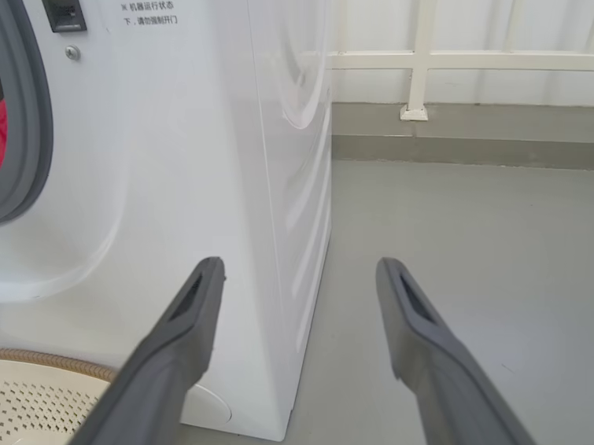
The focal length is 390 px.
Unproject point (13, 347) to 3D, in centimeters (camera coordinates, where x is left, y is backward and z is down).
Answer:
(31.0, -40.9, 13.7)

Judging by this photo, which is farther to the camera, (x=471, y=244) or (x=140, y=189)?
(x=471, y=244)

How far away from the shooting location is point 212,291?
9.0 cm

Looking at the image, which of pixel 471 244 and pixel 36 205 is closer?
pixel 36 205

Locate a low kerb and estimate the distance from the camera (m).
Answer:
(532, 136), 0.878 m

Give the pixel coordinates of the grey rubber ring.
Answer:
(28, 120)

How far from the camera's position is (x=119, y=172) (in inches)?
9.62

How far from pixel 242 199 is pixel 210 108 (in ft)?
0.191

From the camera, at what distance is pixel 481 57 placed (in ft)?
2.871

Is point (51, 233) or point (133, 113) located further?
point (51, 233)

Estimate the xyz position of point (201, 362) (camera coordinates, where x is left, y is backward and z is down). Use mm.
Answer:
(21, -84, 30)

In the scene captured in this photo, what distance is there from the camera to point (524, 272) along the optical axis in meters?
0.642

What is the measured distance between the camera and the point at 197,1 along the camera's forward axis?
0.163 metres

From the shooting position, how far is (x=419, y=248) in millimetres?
701

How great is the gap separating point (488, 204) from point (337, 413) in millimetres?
538

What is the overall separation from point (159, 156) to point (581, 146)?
0.955m

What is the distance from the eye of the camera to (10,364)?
1.321ft

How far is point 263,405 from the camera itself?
14.59 inches

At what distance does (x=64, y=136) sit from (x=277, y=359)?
0.246 meters
